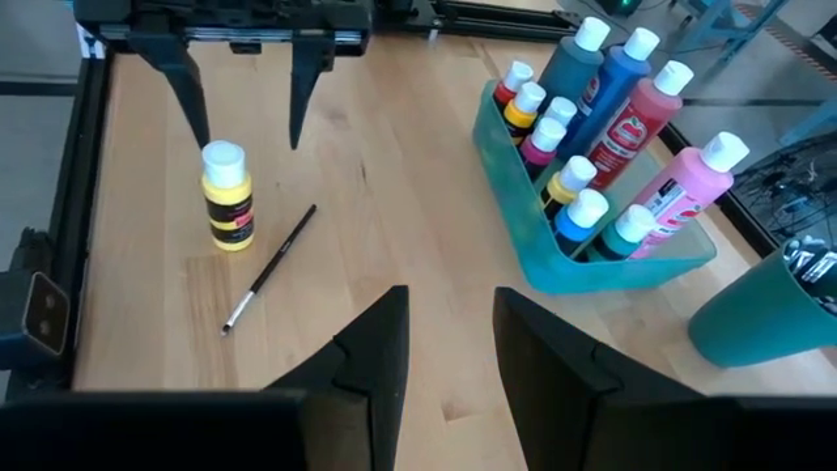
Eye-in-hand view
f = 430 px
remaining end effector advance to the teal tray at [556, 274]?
25.0 centimetres
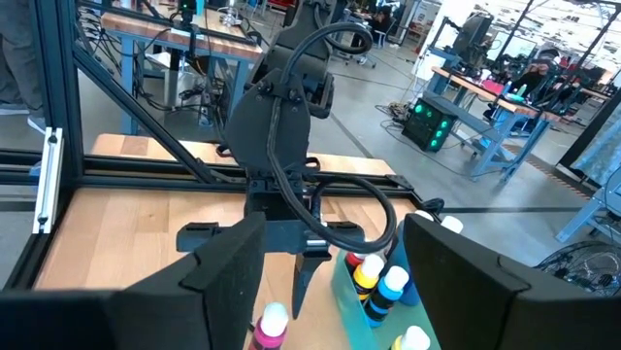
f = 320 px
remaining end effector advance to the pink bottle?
14.7 centimetres
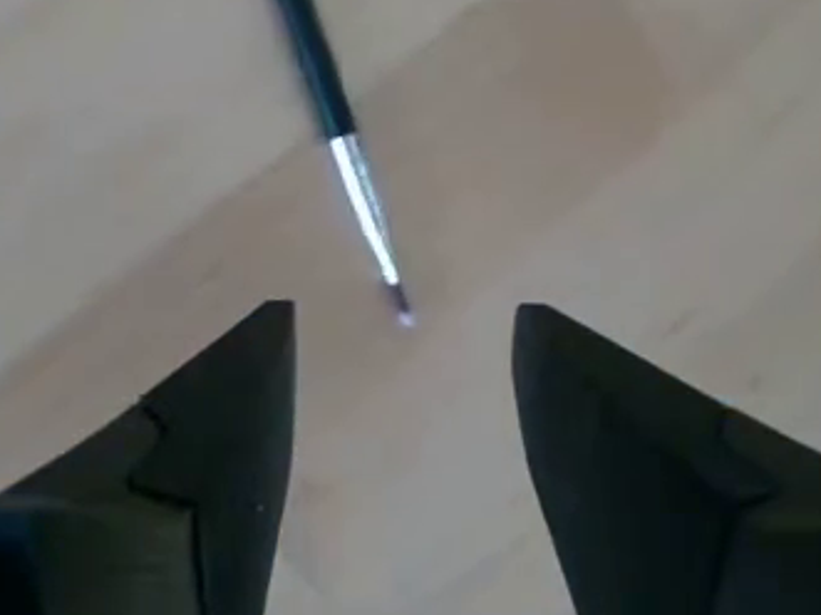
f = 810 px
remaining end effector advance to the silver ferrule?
5.7 centimetres
